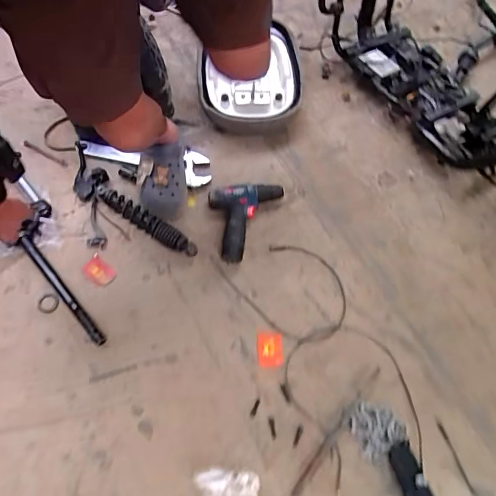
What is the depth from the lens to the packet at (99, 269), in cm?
95.7
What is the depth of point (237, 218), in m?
0.962
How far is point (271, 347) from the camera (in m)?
0.885
